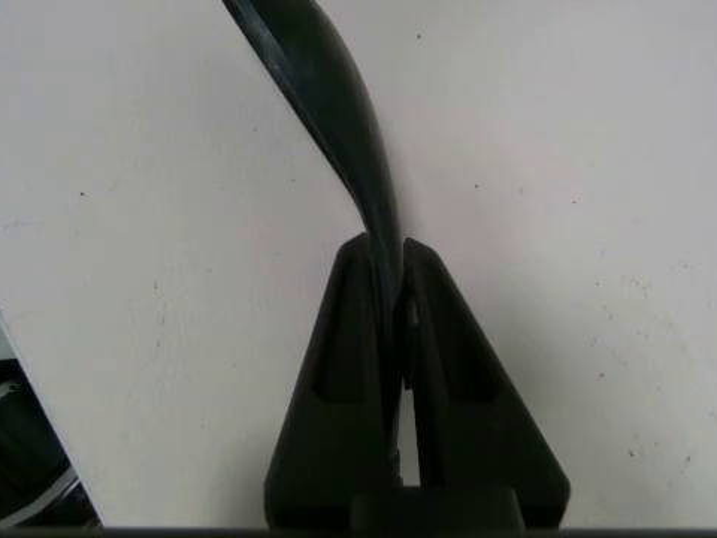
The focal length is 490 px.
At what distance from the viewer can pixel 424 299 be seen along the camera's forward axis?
94mm

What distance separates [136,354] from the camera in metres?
0.120

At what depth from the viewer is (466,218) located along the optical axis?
11.7cm

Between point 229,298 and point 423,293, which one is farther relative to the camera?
point 229,298

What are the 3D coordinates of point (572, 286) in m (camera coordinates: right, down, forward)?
(0.052, 0.004, 0.118)

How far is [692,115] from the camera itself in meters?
0.128

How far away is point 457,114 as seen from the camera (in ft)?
0.393

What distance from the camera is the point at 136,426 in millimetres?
112

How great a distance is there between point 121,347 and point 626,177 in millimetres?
135

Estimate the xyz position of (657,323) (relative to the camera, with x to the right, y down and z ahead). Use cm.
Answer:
(7.4, 1.4, 12.0)

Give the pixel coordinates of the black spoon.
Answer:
[330,97]

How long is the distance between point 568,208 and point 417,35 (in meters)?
0.058

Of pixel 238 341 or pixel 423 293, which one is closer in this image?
pixel 423 293

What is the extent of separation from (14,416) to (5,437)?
0.027m

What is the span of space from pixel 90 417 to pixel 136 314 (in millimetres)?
27

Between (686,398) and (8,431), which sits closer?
(686,398)

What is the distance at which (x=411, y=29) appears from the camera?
0.122m

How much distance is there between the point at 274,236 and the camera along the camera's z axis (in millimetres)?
132
